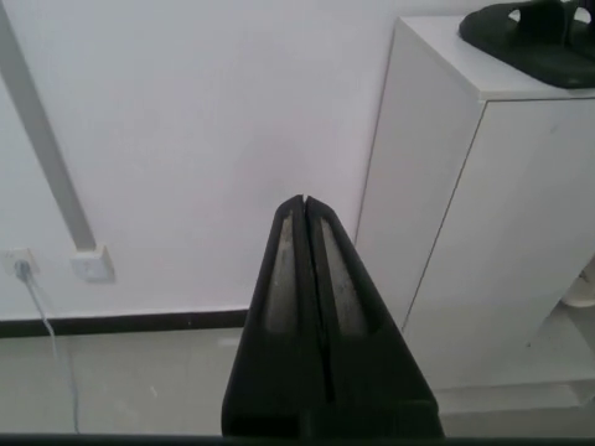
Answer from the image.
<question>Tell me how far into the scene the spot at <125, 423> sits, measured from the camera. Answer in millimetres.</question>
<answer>about 789 mm</answer>
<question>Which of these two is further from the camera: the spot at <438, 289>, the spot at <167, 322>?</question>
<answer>the spot at <167, 322></answer>
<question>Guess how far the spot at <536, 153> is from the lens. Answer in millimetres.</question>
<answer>about 411 mm</answer>
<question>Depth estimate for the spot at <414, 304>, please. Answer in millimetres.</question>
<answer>about 557 mm</answer>
